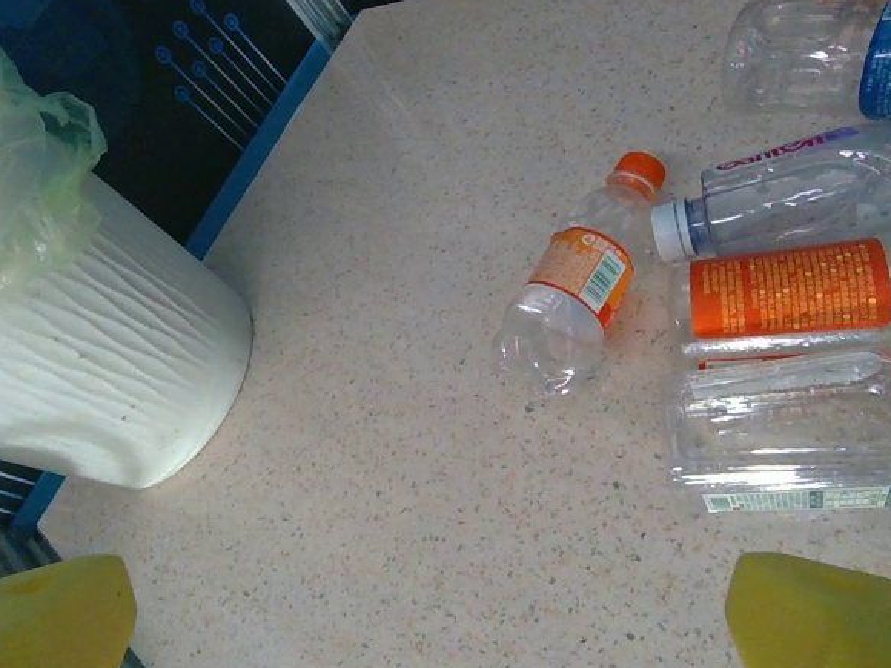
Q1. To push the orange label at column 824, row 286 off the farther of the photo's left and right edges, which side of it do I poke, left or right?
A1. right

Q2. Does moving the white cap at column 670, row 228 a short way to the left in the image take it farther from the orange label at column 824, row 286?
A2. yes

